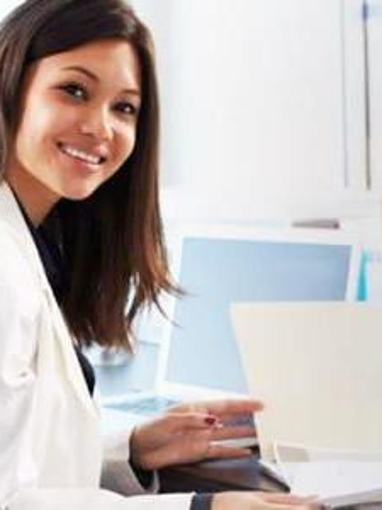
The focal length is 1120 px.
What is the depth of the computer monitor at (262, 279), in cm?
168.0
